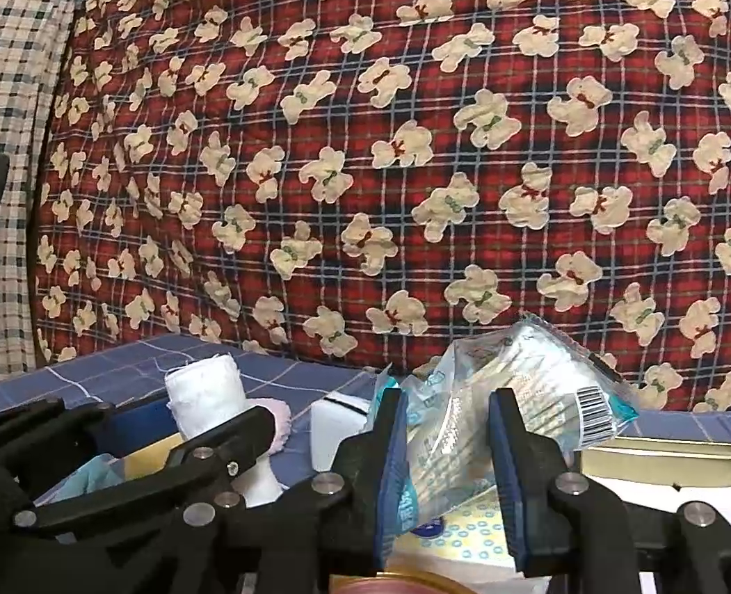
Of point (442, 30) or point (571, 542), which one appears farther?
point (442, 30)

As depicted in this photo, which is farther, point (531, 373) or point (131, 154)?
point (131, 154)

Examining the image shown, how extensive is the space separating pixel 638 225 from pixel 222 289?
576 mm

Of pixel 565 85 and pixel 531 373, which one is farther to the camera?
pixel 565 85

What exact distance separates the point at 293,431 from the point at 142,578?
34.6 cm

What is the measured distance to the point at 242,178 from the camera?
1.872 ft

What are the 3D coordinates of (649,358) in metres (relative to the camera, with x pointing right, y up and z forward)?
(0.345, -0.079, 0.438)

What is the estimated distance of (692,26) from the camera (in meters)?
0.325

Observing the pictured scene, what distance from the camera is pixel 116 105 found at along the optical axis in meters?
0.657

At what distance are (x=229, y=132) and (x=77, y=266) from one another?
507 millimetres

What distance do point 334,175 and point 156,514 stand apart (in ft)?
1.546

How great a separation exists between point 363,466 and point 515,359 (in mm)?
69

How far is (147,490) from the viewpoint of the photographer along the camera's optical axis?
9.3cm

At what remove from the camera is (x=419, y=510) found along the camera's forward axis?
116mm

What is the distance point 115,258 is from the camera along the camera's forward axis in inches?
29.40

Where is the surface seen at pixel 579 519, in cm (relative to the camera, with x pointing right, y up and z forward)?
(3.6, -4.0, 6.2)

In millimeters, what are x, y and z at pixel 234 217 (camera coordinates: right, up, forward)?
(-191, 111, 587)

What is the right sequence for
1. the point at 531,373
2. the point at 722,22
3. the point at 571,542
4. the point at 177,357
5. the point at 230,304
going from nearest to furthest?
1. the point at 571,542
2. the point at 531,373
3. the point at 722,22
4. the point at 177,357
5. the point at 230,304

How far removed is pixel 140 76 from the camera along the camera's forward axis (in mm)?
639

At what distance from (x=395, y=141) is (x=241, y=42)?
0.335 meters

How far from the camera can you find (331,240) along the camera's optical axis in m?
0.537

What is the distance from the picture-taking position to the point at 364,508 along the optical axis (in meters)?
0.075

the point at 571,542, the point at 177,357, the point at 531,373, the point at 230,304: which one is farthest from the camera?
the point at 230,304
